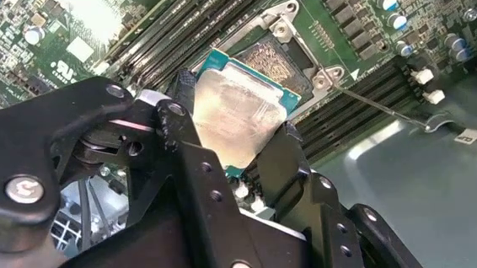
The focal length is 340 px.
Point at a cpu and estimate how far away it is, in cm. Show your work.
Location: (238, 114)
Edge pixels: (195, 94), (270, 138)
Apparent size = √((270 - 195)² + (138 - 94)²) = 87 px
Physical size ≈ 4.0 cm
Depth = focal length × physical size / apparent size = 340 × 4.0 / 87 = 15.6 cm
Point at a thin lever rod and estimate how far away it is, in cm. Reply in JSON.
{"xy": [372, 102], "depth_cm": 23.2}
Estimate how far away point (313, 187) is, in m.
0.12
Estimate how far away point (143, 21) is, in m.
0.20
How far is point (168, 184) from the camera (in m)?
0.09
